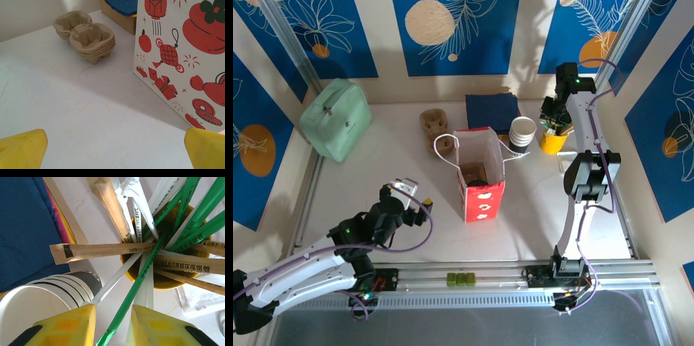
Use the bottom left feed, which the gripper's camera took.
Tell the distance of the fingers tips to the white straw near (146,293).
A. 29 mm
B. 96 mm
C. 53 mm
C

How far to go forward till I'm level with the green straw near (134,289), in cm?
2.1 cm.

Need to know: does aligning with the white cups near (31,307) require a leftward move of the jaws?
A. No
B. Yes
B

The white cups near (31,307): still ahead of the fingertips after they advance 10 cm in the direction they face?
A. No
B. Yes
A

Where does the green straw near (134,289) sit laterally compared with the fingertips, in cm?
Right by 1.6 cm.

